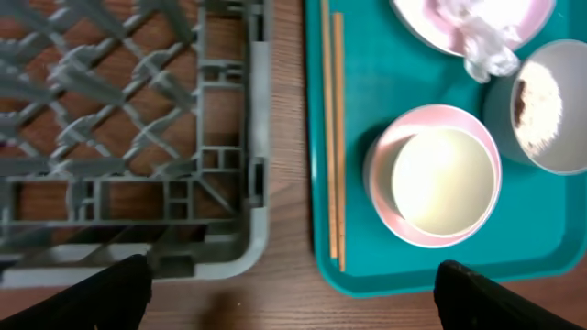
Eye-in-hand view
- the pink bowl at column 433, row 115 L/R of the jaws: right
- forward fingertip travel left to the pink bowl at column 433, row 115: 163 millimetres
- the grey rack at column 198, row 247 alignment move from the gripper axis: left: 62 millimetres; down: 61 millimetres
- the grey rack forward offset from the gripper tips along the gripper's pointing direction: 80 millimetres
